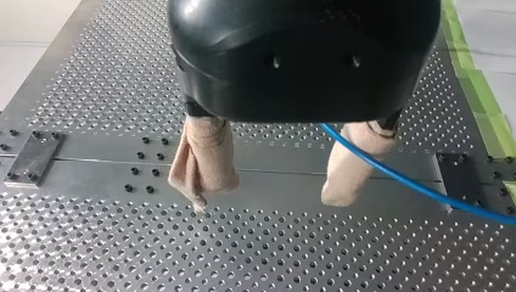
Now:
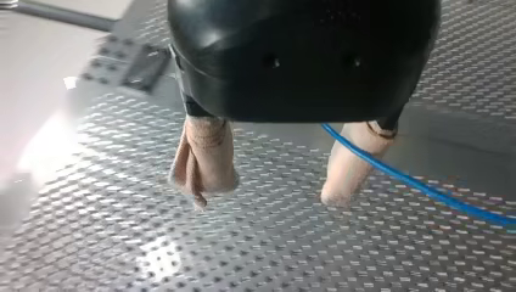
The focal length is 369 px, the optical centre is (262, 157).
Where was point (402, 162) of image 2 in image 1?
[317, 204]
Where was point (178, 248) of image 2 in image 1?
out of view
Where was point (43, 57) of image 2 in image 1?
out of view
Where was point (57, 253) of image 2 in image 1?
out of view
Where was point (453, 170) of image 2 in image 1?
[365, 203]
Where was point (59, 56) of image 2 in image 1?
out of view
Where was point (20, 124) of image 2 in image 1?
out of view
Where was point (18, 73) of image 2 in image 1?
out of view
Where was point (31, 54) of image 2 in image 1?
out of view
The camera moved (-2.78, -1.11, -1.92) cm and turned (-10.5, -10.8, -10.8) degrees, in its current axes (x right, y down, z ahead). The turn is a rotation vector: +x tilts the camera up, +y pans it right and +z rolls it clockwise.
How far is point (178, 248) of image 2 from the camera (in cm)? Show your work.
In image 1: out of view, so can't triangulate
Depth by eye ≈ 46.7 cm
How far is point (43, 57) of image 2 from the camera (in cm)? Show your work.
In image 1: out of view, so can't triangulate
Depth by eye ≈ 65.8 cm
